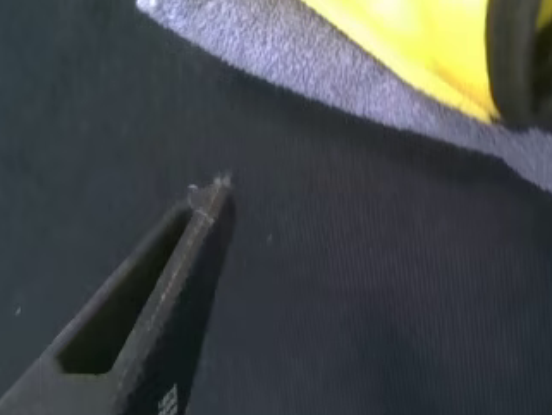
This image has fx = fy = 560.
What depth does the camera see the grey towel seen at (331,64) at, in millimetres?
172 millimetres
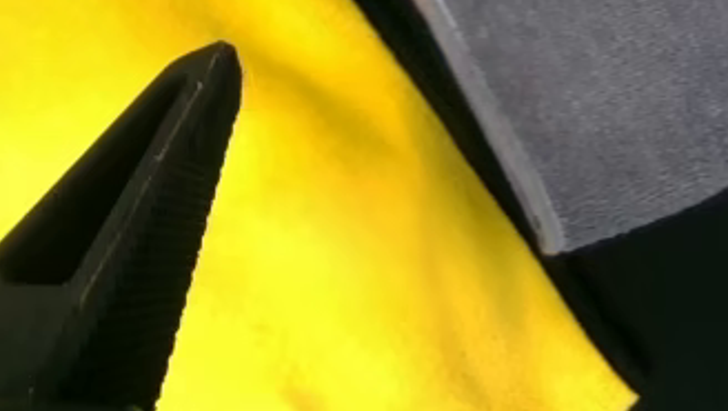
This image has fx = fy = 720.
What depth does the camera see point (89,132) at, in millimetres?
227 millimetres
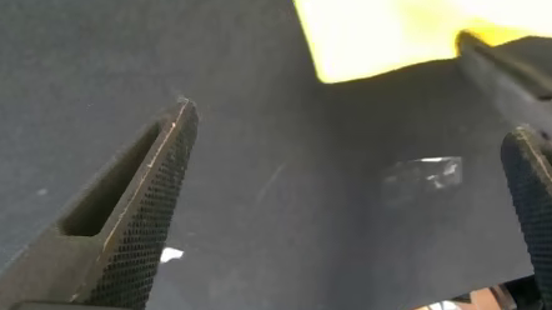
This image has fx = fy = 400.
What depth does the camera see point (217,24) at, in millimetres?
224 millimetres
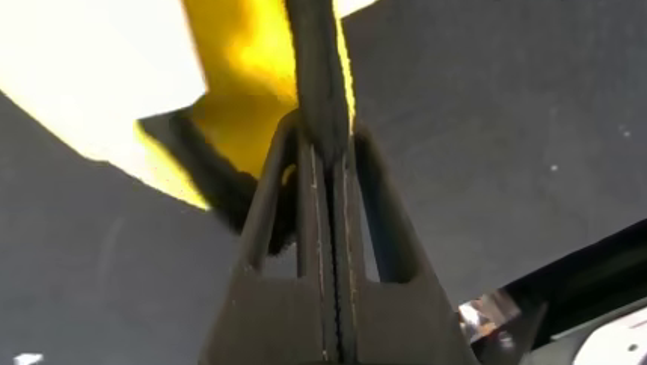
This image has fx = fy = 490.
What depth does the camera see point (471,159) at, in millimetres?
275 millimetres
